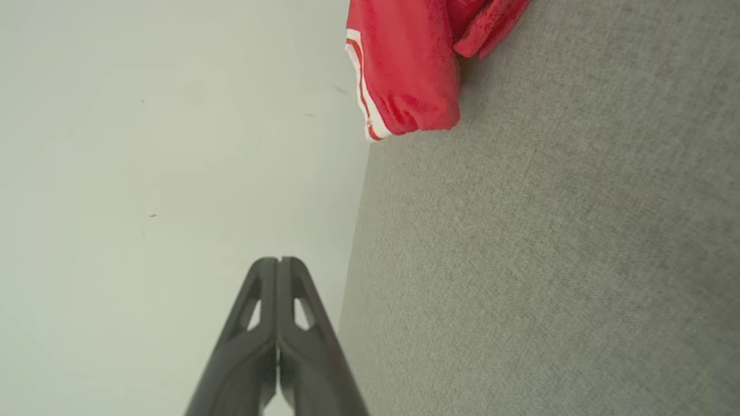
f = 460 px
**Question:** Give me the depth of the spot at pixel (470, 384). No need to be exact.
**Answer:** 0.23 meters

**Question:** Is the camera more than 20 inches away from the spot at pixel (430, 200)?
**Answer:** no

